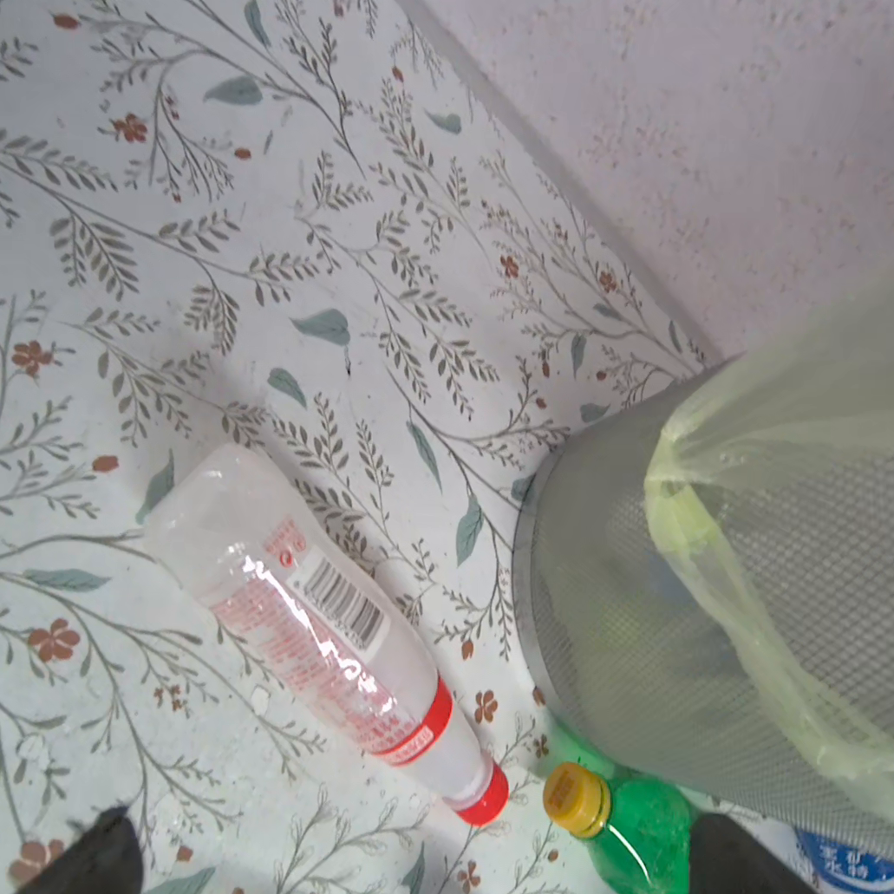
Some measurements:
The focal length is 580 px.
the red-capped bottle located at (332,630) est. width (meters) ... 0.049
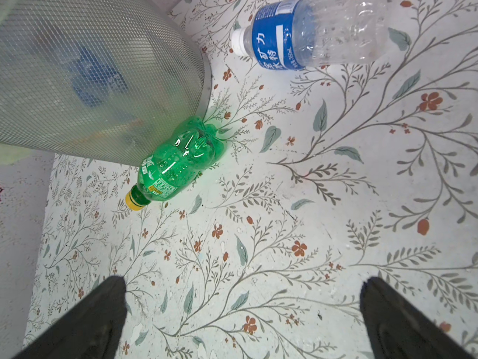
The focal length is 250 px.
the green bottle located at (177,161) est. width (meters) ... 0.057
